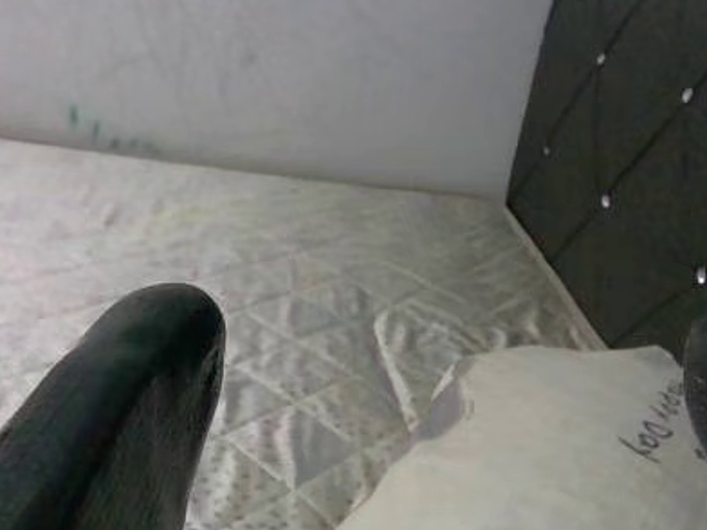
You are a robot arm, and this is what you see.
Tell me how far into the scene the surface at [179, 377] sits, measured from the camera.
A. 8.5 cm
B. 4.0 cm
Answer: A
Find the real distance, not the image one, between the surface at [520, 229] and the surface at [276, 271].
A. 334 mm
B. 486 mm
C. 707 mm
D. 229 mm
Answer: B
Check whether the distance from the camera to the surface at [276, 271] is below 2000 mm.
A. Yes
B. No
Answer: A
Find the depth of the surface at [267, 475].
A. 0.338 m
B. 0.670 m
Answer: B
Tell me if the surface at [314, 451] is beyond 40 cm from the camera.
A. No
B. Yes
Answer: B
